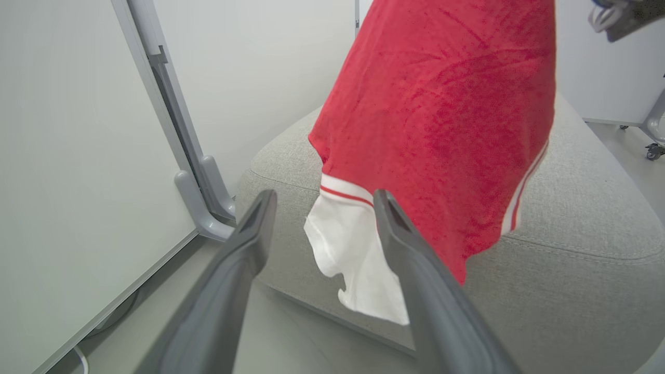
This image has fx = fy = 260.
The image puts the pale wall panel located at (78, 156) at a depth of 41.2cm.
Of the two, the surface at (53, 182) and the surface at (119, 208), the one nearest the camera is the surface at (53, 182).
The distance of the surface at (224, 174) from the pale wall panel located at (78, 156) is about 34.0cm.
